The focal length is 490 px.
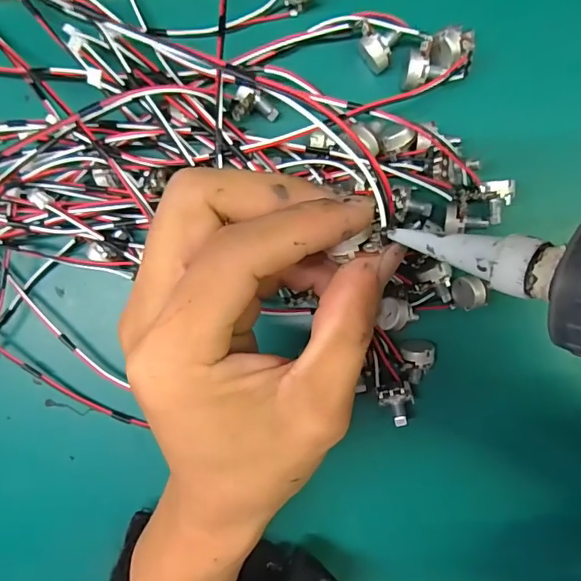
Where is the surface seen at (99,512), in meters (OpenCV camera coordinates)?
(-0.105, 0.123, 0.262)

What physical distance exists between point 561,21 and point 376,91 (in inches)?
3.56

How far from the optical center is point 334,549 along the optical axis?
0.248 m

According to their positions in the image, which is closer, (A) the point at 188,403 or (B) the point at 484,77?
(A) the point at 188,403

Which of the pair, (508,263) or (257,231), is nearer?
(508,263)

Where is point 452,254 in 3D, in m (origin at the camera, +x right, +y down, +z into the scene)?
(0.041, -0.008, 0.123)

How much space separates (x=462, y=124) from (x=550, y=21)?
58 mm

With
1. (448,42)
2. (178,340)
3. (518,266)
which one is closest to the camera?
(518,266)

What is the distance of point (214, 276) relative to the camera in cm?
13.2

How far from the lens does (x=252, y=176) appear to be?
147 mm

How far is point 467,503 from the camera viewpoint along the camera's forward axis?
229mm

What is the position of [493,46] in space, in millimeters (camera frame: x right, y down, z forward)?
(98, -115, 242)

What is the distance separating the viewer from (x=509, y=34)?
24.1 cm

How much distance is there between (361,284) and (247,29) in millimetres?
157

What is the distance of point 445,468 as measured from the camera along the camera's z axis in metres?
0.235

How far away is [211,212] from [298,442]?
73mm

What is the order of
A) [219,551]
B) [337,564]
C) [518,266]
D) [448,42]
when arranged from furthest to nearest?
[337,564] → [448,42] → [219,551] → [518,266]

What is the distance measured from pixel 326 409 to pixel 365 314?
3.1cm

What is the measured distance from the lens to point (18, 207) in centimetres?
24.4

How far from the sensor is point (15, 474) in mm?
262

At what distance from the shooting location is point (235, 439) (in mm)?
141

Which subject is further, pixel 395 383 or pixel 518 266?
pixel 395 383

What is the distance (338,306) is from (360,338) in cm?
1.2
